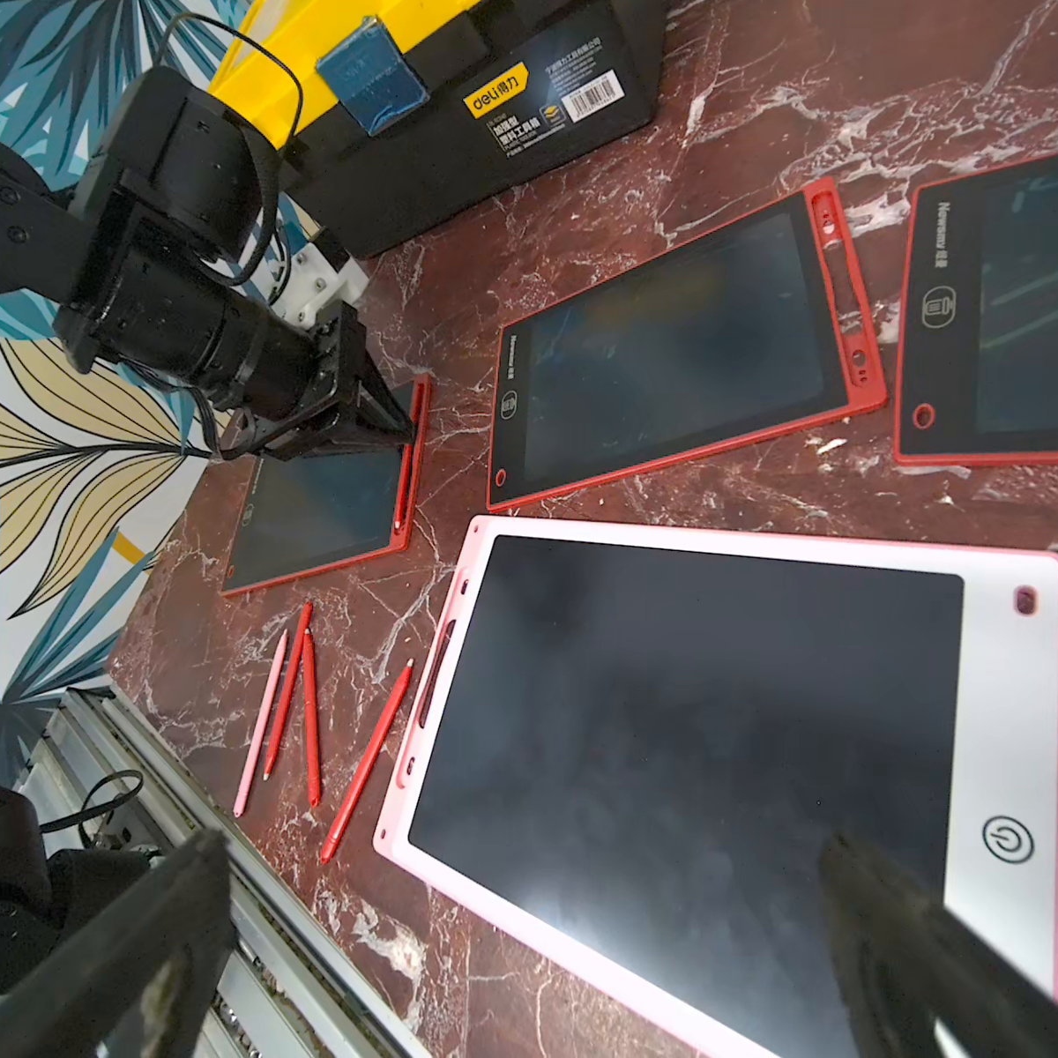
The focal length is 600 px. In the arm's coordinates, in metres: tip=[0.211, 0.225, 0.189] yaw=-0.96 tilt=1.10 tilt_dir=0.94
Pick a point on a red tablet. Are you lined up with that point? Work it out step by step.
Red tablet: at (696, 358)
Going straight down, the gripper lands at: (777, 888)
Gap right in the image ≈ 0.008 m, ignoring height (the point only appears left of the landing spot because of the viewpoint)
Gap up in the image ≈ 0.241 m
Image right, in the arm's axes = (cos(yaw), sin(yaw)) = (cos(-0.96), sin(-0.96)) = (0.574, -0.819)
Image up, in the arm's axes = (-sin(yaw), cos(yaw)) = (0.819, 0.574)
Move = gap right · image right + gap up · image up = 0.008 · (0.574, -0.819) + 0.241 · (0.819, 0.574) = (0.202, 0.132) m
Target = tip + move = (0.211, 0.225) + (0.202, 0.132) = (0.413, 0.357) m
Length of the move = √(0.202² + 0.132²) = 0.241 m
Lined up (within 0.02 m)? 0.241 ≥ 0.02, so no
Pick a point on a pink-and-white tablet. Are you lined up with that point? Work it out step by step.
Pink-and-white tablet: at (689, 696)
Going straight down, the gripper lands at: (777, 888)
Gap right in the image ≈ -0.022 m
Gap up in the image ≈ 0.069 m
Image right, in the arm's axes = (cos(yaw), sin(yaw)) = (cos(-0.96), sin(-0.96)) = (0.574, -0.819)
Image up, in the arm's axes = (-sin(yaw), cos(yaw)) = (0.819, 0.574)
Move = gap right · image right + gap up · image up = -0.022 · (0.574, -0.819) + 0.069 · (0.819, 0.574) = (0.044, 0.058) m
Target = tip + move = (0.211, 0.225) + (0.044, 0.058) = (0.255, 0.283) m
Length of the move = √(0.044² + 0.058²) = 0.073 m
Lined up (within 0.02 m)? 0.073 ≥ 0.02, so no
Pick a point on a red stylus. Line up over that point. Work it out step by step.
Red stylus: at (390, 711)
Going straight down, the gripper lands at: (777, 888)
Gap right in the image ≈ -0.206 m
Gap up in the image ≈ 0.087 m
Image right, in the arm's axes = (cos(yaw), sin(yaw)) = (cos(-0.96), sin(-0.96)) = (0.574, -0.819)
Image up, in the arm's axes = (-sin(yaw), cos(yaw)) = (0.819, 0.574)
Move = gap right · image right + gap up · image up = -0.206 · (0.574, -0.819) + 0.087 · (0.819, 0.574) = (-0.047, 0.219) m
Target = tip + move = (0.211, 0.225) + (-0.047, 0.219) = (0.164, 0.444) m
Length of the move = √((-0.047)² + 0.219²) = 0.224 m
Lined up already (within 0.02 m)? 0.224 ≥ 0.02, so no
